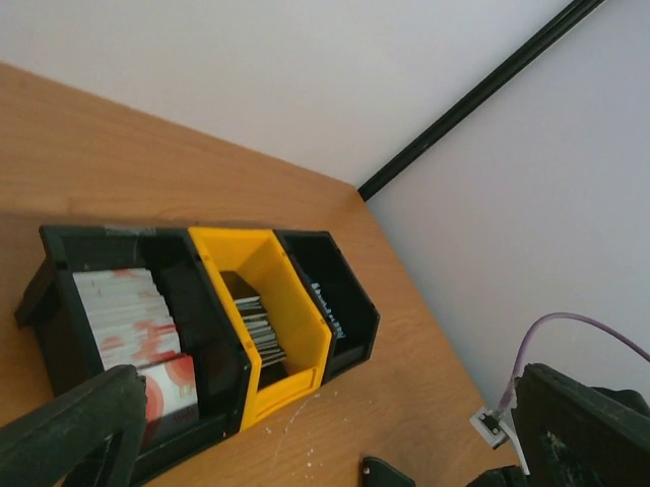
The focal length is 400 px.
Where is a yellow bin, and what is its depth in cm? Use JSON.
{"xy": [249, 253], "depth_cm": 46.5}
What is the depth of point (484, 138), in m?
0.887
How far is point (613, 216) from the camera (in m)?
0.729
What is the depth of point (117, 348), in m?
0.305
